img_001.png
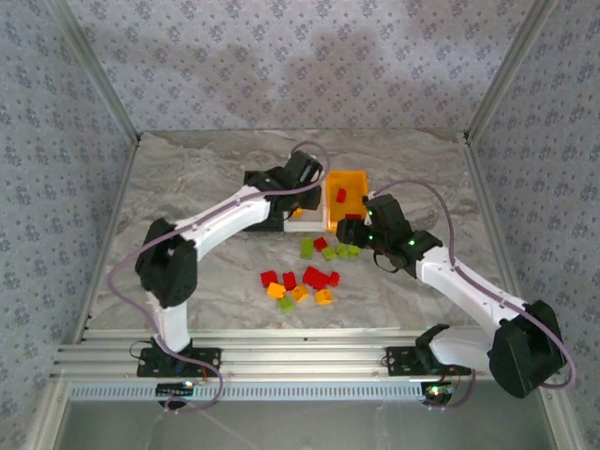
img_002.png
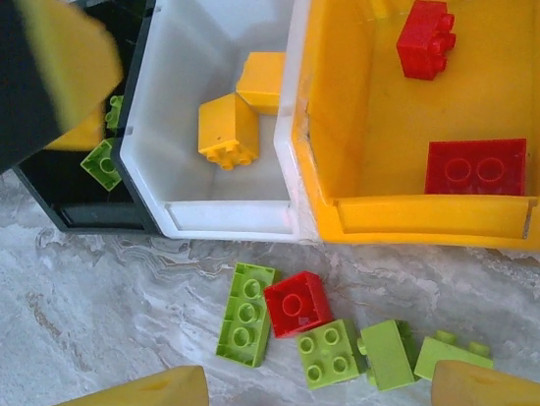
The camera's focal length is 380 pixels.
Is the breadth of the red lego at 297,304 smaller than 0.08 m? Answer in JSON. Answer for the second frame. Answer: {"value": true}
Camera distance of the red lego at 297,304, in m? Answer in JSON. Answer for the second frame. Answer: {"value_m": 0.231}
